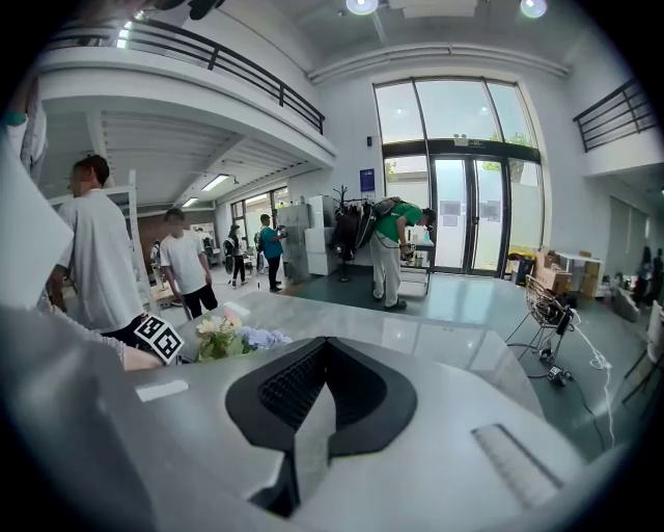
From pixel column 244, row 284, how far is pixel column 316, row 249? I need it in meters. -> 1.99m
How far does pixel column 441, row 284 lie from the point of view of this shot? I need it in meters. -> 2.40m
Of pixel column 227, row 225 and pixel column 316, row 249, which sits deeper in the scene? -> pixel column 227, row 225
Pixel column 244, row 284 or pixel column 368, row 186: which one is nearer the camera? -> pixel column 368, row 186
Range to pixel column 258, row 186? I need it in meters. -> 4.14m
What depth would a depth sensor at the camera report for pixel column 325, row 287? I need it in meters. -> 2.72m
